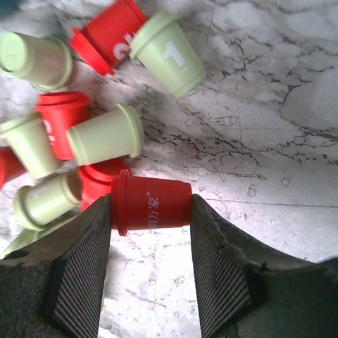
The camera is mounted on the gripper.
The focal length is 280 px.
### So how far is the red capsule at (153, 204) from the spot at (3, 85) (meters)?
Approximately 0.162 m.

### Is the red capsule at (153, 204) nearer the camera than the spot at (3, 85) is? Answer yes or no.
yes

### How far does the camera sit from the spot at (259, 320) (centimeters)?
About 6.2 cm.

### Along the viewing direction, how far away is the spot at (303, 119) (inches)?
Close to 7.0 in.

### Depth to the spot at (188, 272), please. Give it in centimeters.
It's roughly 21.4 cm from the lens.

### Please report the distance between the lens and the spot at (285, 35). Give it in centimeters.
Approximately 17.0 cm.

